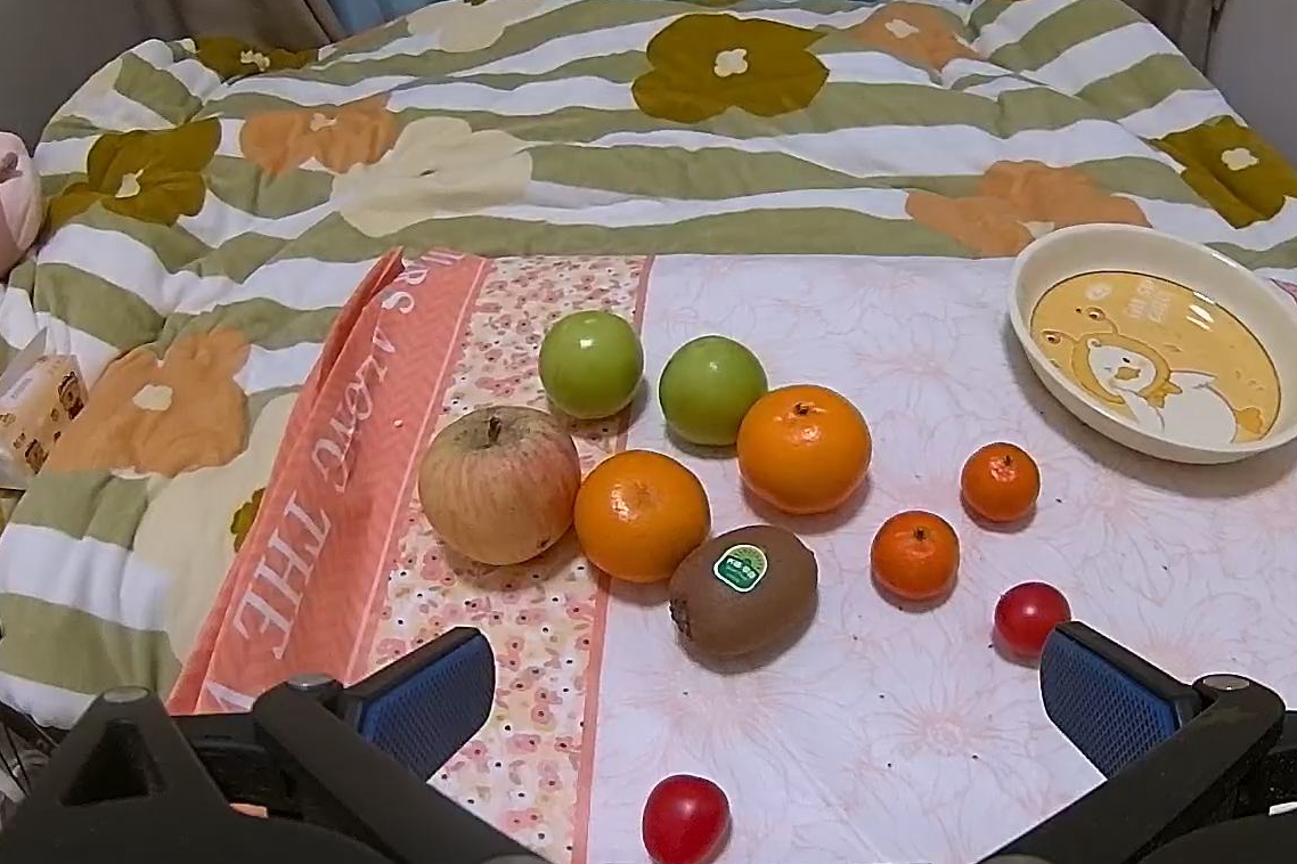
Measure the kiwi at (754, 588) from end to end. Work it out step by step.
Actual size: about 6.2 cm
Endpoints: (672, 617), (816, 567)
Apparent size = sqrt((816 - 672)^2 + (617 - 567)^2) = 152 px
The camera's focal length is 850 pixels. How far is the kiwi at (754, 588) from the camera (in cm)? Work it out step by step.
Distance = focal length * actual size / apparent size = 850 * 6.2 / 152 = 34.7 cm
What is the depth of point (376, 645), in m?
0.346
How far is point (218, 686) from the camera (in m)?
0.268
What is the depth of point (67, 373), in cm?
65.6
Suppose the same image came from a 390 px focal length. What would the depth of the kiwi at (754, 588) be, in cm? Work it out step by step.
Distance = focal length * actual size / apparent size = 390 * 6.2 / 152 = 15.9 cm
